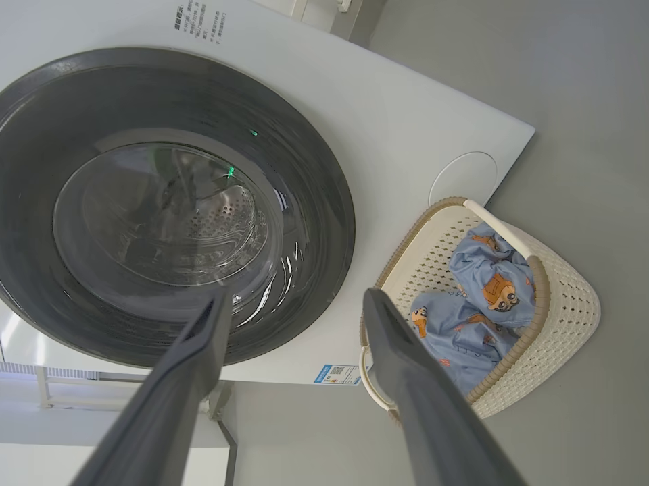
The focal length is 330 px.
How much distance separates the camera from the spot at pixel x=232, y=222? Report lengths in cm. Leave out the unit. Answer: 47.7
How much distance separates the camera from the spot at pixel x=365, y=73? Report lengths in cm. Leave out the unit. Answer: 37.2
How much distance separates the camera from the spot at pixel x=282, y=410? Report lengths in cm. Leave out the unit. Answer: 112.0
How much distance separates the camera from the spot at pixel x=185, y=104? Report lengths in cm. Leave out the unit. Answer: 31.2
